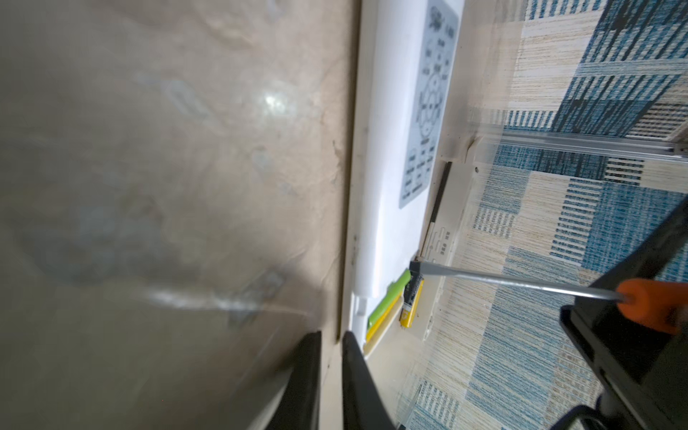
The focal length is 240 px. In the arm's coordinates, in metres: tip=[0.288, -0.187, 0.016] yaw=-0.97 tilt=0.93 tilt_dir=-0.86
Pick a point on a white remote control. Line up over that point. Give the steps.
White remote control: at (391, 157)
Where the gripper would land: (315, 338)
Error right in the image ≈ 0.016 m
Error up in the image ≈ 0.068 m
Image right, in the arm's axes = (cos(yaw), sin(yaw)) = (cos(-0.97), sin(-0.97)) = (0.565, -0.825)
Image up, in the arm's axes = (-sin(yaw), cos(yaw)) = (0.825, 0.565)
Move = error right × image right + error up × image up = 0.016 × (0.565, -0.825) + 0.068 × (0.825, 0.565) = (0.065, 0.025) m
Goal = tip + move = (0.288, -0.187) + (0.065, 0.025) = (0.353, -0.162) m
Distance to move = √(0.065² + 0.025²) = 0.070 m
Lined up before moving (within 0.02 m)? 0.070 ≥ 0.02, so no
